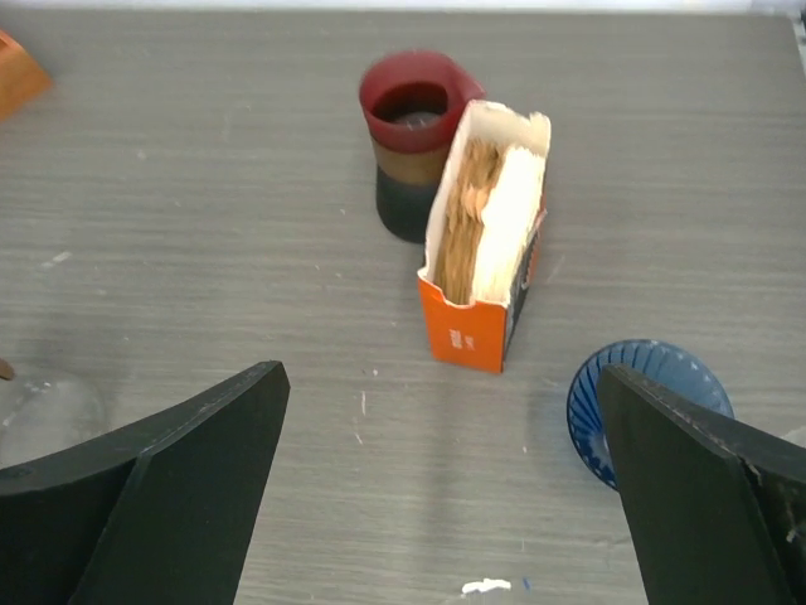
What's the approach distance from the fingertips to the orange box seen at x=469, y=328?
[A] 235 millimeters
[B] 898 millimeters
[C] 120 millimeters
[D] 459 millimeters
[C] 120 millimeters
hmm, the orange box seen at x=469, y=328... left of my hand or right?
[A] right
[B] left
[A] right
